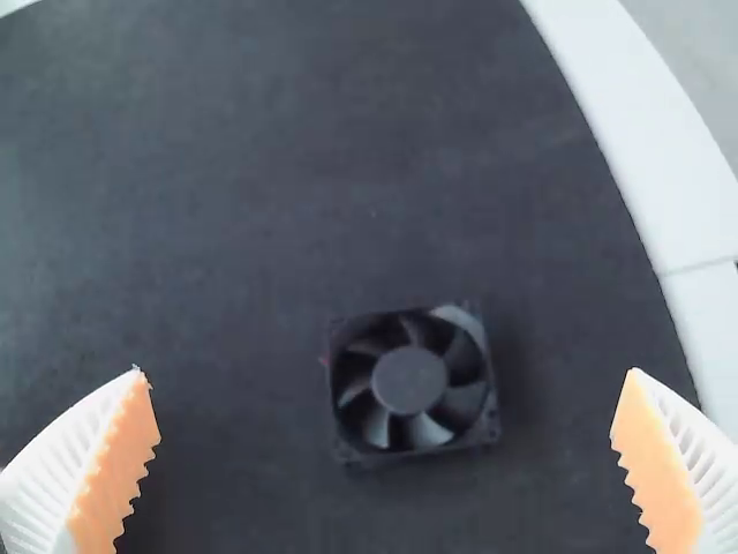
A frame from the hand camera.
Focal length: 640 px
From this photo, how wide is the small black cooling fan?
A) 9.2 centimeters
B) 16.9 centimeters
Answer: A
